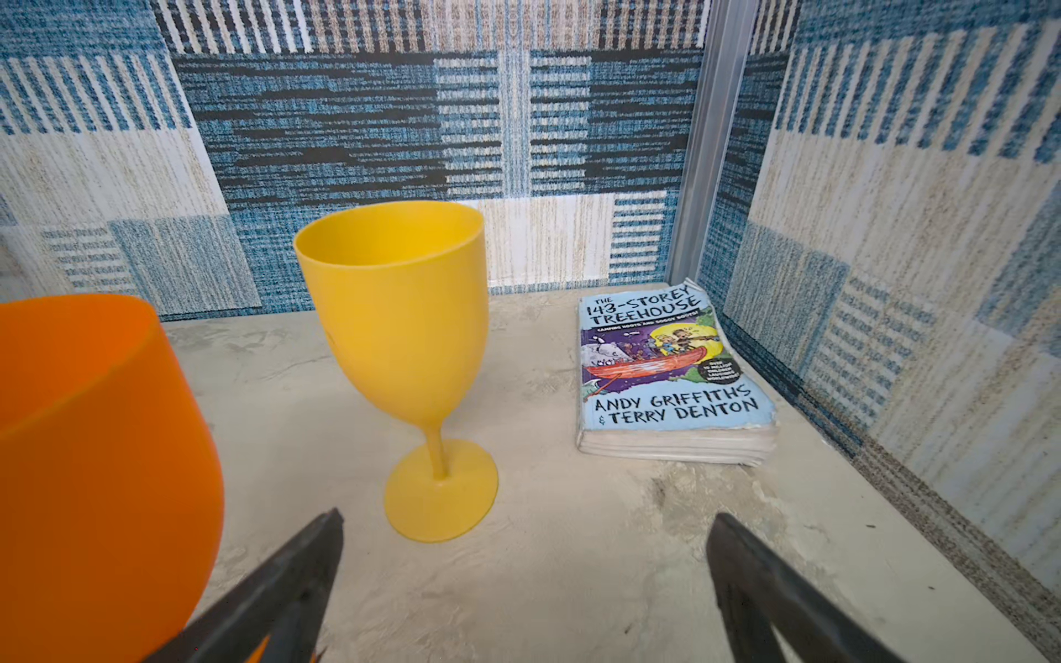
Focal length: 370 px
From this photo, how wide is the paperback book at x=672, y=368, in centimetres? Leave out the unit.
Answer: 12.4
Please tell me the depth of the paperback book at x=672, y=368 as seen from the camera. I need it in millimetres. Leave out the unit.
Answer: 304
